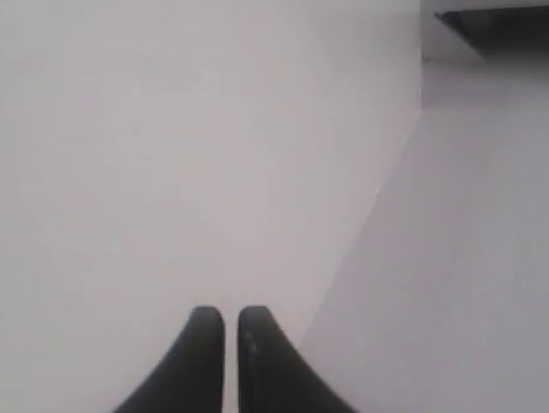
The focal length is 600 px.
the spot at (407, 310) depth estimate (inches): 30
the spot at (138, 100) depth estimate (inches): 16
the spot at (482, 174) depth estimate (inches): 38
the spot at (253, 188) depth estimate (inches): 22
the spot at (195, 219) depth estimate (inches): 19
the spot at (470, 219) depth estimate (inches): 35
